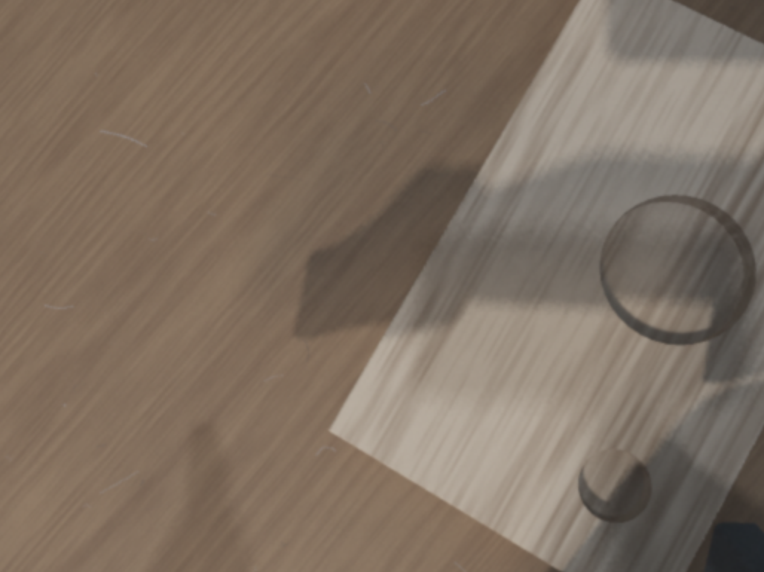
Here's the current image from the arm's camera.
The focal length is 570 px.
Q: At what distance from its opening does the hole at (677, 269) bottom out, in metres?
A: 0.006
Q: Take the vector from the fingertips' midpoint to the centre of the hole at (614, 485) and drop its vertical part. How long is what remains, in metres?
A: 0.061
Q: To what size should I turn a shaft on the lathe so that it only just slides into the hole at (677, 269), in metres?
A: 0.041
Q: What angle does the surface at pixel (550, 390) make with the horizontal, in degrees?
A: 0
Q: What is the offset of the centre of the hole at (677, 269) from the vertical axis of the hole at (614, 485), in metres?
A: 0.059
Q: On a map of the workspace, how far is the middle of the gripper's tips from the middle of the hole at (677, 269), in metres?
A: 0.098
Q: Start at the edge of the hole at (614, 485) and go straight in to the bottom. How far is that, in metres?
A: 0.006
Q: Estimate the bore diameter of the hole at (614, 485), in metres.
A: 0.019
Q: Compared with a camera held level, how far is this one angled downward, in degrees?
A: 79
